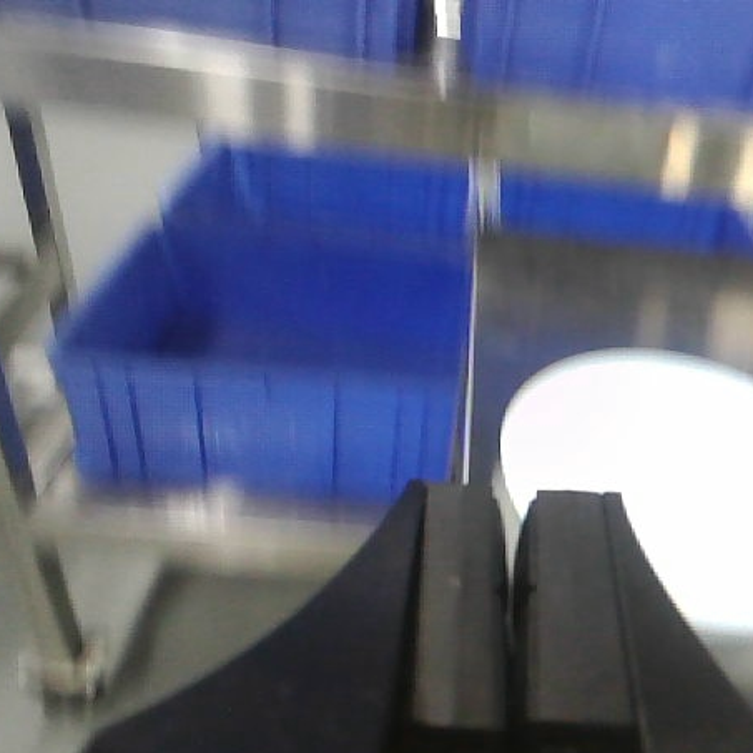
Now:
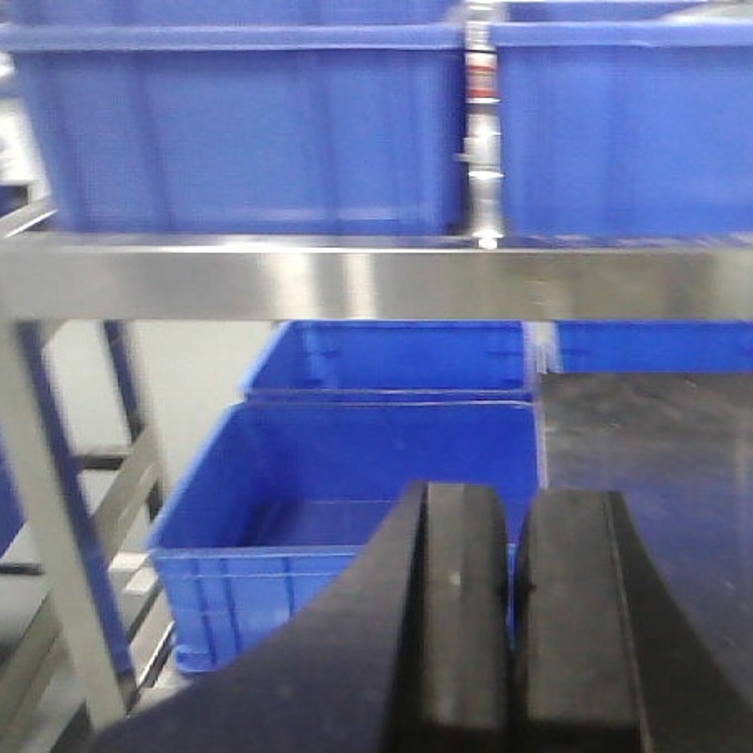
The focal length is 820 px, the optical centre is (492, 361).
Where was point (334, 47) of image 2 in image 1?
out of view
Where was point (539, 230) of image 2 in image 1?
[498, 62]
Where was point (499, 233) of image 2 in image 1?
[455, 64]
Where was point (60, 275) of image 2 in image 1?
out of view
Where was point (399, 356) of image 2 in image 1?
[334, 188]
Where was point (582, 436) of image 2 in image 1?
[516, 292]
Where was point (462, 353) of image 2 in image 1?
[401, 194]
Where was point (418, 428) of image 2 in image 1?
[346, 265]
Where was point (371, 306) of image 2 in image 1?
[307, 124]
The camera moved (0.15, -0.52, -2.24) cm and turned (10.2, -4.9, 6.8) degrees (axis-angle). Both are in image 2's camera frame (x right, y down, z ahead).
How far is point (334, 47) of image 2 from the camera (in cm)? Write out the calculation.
Same point in image 1: out of view, so can't triangulate
Depth by eye ≈ 60.0 cm
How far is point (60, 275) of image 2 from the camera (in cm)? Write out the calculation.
Same point in image 1: out of view, so can't triangulate
Depth by eye ≈ 63.1 cm
